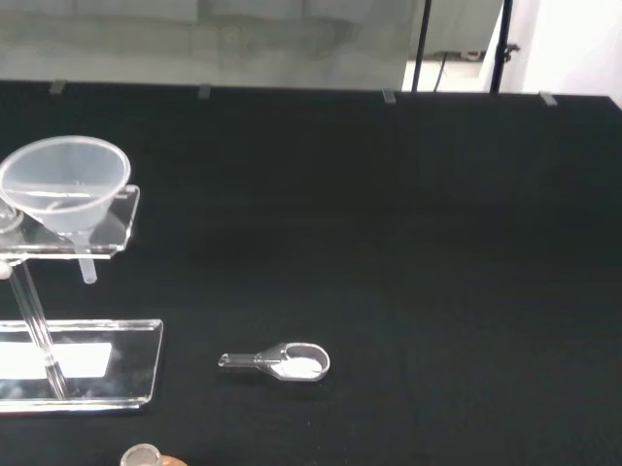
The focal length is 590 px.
From the camera's point of view, is the spot at (355, 438) more than 77 centimeters away? Return a boolean. false
From the camera's point of view, is the spot at (443, 182) more than 200 centimeters away? Return a boolean. false
From the camera's point of view, is the stand @ (39, 330) more than 100 centimeters away? Return a boolean. false
From the camera's point of view, is the funnel @ (64, 184) more than 80 centimeters away? Return a boolean. false
From the camera's point of view, is the spot at (558, 207) more than 42 centimeters away? Return a boolean. true
From the camera's point of view, is the spot at (127, 123) more than 64 centimeters away? Return a boolean. true
Which is farther out, the spot at (597, 136) or the spot at (137, 427)? the spot at (597, 136)
Tell me the distance from the viewpoint to the spot at (577, 114). 102.2 centimeters
